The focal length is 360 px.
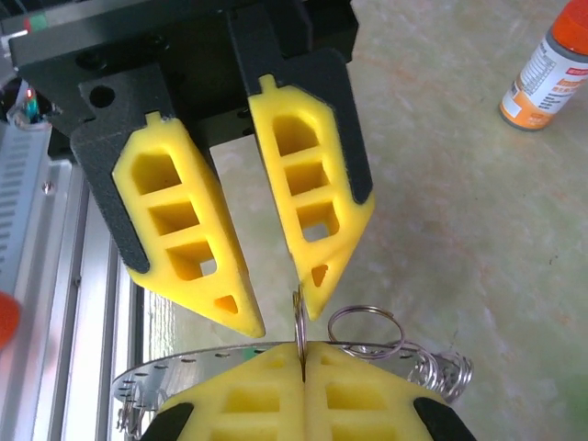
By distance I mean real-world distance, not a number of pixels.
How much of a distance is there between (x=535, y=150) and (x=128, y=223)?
1.308 feet

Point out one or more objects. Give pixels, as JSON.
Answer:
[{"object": "small steel split ring", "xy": [300, 317]}]

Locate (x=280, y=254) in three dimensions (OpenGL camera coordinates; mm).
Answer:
(-13, -27, -297)

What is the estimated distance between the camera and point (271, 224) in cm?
31.0

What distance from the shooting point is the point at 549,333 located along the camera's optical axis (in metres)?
0.270

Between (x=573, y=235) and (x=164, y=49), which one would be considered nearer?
(x=164, y=49)

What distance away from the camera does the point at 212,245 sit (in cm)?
9.3

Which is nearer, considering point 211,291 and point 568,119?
point 211,291

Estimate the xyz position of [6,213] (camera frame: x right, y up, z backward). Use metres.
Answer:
(-0.254, 0.007, -0.310)

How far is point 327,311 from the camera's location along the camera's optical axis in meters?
0.275

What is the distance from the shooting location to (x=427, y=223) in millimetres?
315

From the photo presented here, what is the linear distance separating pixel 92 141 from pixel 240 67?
4.1 cm

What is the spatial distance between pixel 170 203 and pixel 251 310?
0.116 ft

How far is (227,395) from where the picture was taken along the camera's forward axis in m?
0.069

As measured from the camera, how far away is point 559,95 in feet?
1.074

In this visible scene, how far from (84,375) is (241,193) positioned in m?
0.183

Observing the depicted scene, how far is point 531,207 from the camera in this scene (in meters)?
0.326

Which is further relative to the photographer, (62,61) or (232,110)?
(232,110)
